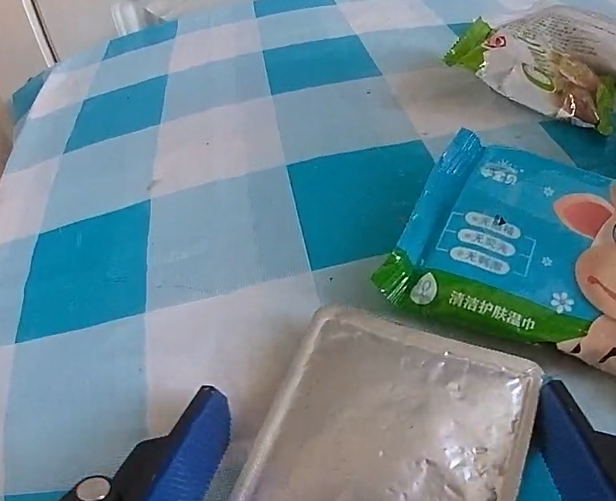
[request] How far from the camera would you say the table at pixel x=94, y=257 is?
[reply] Looks like 17.0 cm.
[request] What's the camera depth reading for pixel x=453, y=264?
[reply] Roughly 13.1 cm from the viewpoint.
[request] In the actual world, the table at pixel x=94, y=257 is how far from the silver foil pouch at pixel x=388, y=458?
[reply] Approximately 13.0 cm.
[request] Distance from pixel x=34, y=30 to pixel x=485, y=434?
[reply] Roughly 39.6 cm.
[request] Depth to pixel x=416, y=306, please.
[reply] Roughly 13.0 cm from the viewpoint.
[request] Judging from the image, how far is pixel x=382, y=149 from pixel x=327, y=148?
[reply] 2.2 cm
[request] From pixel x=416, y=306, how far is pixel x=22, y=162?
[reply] It comes to 22.2 cm.
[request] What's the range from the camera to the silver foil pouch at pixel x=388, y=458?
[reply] Estimated at 10.1 cm.
